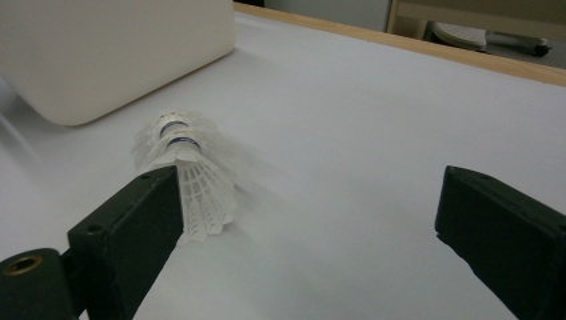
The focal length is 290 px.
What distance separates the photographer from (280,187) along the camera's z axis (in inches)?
8.47

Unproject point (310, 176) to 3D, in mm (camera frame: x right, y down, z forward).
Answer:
(21, 13, 222)

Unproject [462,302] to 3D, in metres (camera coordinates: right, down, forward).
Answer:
(0.094, 0.074, 0.150)

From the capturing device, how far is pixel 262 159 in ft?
0.784

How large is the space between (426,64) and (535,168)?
7.05 inches

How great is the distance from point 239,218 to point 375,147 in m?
0.126

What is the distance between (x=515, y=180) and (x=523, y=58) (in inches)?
75.86

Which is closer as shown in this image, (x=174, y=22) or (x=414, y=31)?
(x=174, y=22)

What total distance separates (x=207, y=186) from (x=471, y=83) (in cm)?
29.4

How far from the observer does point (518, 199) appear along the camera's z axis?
0.068 metres

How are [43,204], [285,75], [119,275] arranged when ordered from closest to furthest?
[119,275], [43,204], [285,75]

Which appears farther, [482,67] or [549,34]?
[549,34]

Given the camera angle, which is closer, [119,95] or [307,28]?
[119,95]

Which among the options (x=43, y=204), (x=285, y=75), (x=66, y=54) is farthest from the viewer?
(x=285, y=75)

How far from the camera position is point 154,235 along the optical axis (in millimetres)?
78

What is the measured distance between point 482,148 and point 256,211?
187 millimetres

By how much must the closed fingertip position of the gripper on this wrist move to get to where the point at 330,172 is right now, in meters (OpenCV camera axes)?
(0.028, 0.003, 0.111)

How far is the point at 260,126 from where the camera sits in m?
0.273

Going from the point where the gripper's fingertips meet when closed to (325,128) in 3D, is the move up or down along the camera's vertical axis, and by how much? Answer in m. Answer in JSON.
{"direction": "up", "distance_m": 0.035}

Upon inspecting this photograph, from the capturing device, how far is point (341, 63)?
35.9 centimetres

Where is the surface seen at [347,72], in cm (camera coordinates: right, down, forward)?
(7.6, -10.2, 33.9)

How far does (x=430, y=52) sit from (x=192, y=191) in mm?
388

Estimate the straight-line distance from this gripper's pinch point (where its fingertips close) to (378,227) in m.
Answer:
0.098

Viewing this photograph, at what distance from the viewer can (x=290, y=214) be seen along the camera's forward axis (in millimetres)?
197

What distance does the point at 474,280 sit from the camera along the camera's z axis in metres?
0.157

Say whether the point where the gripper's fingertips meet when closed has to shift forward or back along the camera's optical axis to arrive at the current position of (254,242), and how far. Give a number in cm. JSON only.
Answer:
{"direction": "forward", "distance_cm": 7.1}

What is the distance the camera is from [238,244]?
0.599ft
